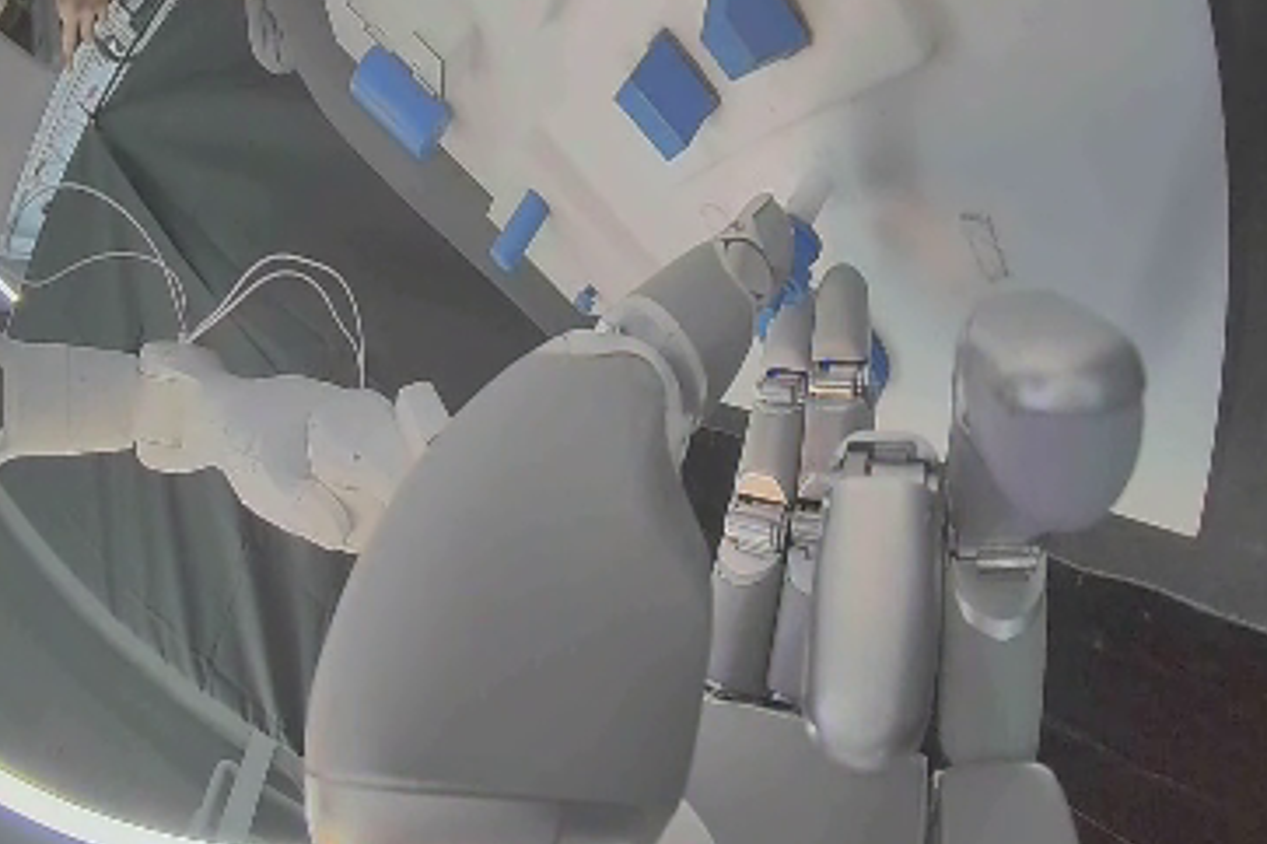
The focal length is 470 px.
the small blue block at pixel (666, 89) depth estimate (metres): 0.110
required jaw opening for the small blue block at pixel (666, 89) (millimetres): 21
